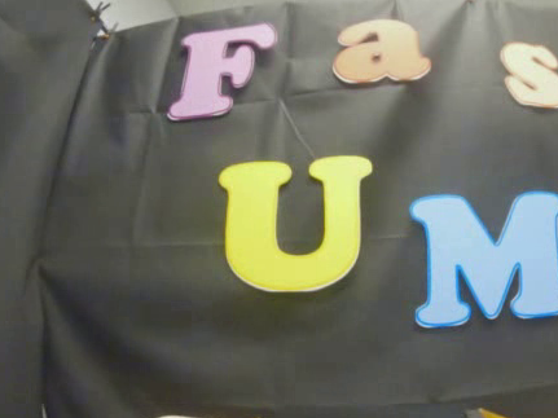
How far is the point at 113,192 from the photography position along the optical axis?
106.5cm

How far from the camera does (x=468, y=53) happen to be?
1.007m

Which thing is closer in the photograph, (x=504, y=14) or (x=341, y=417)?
(x=341, y=417)

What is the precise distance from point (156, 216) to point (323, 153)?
45.0 cm

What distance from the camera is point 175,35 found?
1.316 meters

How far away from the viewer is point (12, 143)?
3.150ft

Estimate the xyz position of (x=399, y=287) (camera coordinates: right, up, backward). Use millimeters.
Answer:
(250, -189, -827)

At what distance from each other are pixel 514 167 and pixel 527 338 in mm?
453

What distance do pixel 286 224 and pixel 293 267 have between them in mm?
118

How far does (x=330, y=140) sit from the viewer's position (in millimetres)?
1001

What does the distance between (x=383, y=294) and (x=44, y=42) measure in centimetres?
135.9

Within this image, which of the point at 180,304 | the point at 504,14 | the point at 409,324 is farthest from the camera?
the point at 504,14

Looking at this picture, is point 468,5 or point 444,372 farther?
point 468,5

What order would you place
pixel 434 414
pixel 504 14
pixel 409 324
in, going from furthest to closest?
pixel 504 14
pixel 409 324
pixel 434 414

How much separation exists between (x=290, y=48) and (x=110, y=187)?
68.7 centimetres

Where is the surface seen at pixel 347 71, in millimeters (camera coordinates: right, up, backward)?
(176, 435, -1083)

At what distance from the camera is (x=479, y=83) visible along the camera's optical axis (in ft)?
3.152

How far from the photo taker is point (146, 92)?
120.9 cm

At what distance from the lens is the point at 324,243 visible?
885 mm

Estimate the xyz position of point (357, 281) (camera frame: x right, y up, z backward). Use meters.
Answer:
(0.165, -0.174, -0.851)

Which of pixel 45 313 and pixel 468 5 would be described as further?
pixel 468 5

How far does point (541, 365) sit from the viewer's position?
69.5 centimetres

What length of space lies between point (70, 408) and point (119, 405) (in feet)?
0.559
